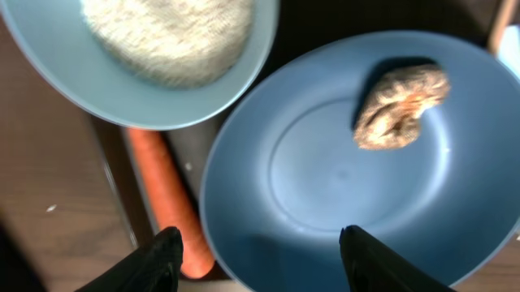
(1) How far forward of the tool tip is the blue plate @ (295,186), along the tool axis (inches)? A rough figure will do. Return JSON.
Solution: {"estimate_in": 4}
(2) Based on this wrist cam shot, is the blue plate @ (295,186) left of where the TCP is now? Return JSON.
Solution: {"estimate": false}
